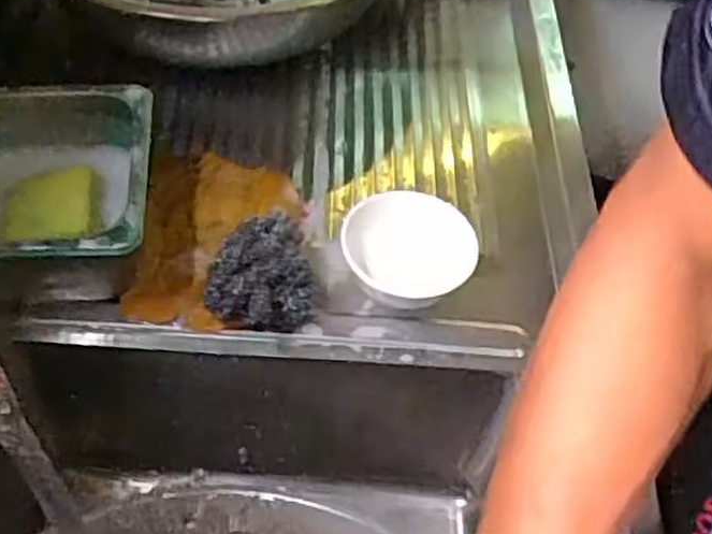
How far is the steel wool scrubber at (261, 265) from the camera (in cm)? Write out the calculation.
Edges: (276, 211), (276, 333)
True size ≈ 9.1 cm
Size in pixels = 333 - 211 = 122 px
Focal length ≈ 820 px
Depth = focal length * true size / size in pixels = 820 * 9.1 / 122 = 61.2 cm
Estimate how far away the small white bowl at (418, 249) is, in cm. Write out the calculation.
Edges: (340, 249), (479, 249)
True size ≈ 10.6 cm
Size in pixels = 479 - 340 = 139 px
Depth = focal length * true size / size in pixels = 820 * 10.6 / 139 = 62.5 cm
